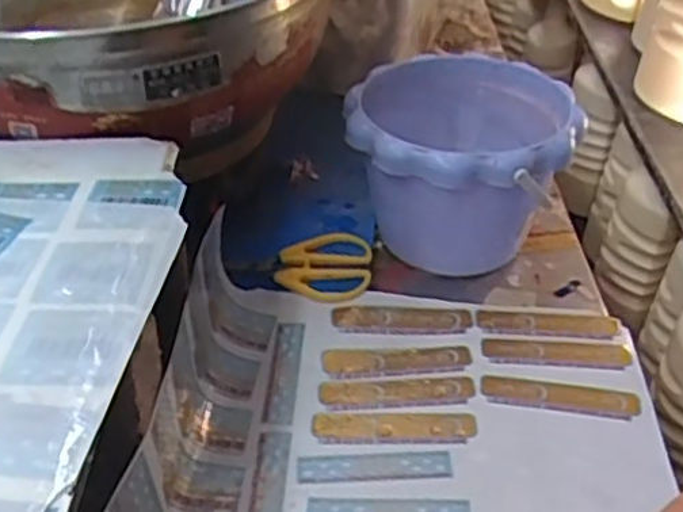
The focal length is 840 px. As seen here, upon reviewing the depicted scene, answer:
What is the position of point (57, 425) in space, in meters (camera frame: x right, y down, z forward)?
(-0.106, 0.063, 0.315)

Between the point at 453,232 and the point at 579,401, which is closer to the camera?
the point at 579,401

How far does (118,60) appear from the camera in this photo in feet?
1.471

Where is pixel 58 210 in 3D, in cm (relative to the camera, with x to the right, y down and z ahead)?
(-14.0, -2.3, 42.0)

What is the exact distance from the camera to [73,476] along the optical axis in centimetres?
29.9

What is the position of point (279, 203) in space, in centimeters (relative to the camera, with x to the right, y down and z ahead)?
(-4.7, -4.0, 64.6)

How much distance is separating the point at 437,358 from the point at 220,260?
0.499ft

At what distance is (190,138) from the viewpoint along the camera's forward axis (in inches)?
19.96

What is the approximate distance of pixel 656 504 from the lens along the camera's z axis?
1.470 ft

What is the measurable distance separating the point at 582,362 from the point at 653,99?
339 millimetres

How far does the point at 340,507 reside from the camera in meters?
0.441

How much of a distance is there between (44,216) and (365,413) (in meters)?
0.210

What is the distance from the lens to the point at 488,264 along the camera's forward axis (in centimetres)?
60.3

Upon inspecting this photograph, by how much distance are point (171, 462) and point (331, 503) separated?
87mm

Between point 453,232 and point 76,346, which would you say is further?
point 453,232

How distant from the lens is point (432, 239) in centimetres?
58.1

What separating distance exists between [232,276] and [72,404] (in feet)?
0.804

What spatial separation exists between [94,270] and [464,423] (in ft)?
0.747

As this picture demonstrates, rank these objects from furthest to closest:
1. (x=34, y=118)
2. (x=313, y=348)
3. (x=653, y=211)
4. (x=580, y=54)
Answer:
1. (x=580, y=54)
2. (x=653, y=211)
3. (x=313, y=348)
4. (x=34, y=118)

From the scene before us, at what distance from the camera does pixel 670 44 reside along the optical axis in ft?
2.345

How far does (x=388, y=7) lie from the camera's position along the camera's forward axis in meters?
0.701

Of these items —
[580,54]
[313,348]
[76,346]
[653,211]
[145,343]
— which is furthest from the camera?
[580,54]
